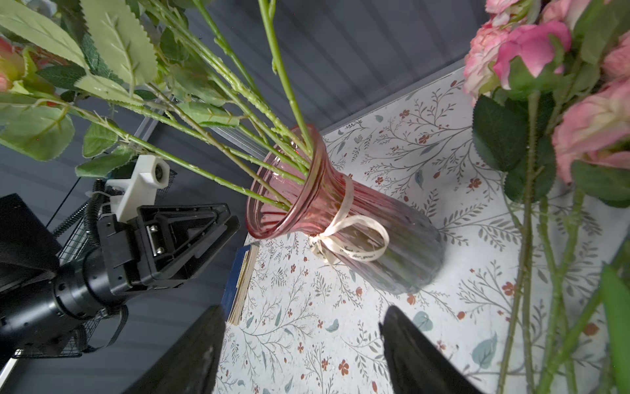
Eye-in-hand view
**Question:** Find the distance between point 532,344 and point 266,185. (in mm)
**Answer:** 261 millimetres

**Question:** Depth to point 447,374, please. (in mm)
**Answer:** 61 millimetres

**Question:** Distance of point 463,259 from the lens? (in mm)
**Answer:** 246 millimetres

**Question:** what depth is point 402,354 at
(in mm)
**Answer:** 78 millimetres

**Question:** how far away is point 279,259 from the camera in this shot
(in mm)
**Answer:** 519 millimetres

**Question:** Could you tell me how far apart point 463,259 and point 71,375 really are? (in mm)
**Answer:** 803 millimetres

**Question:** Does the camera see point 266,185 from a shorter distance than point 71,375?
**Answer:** yes

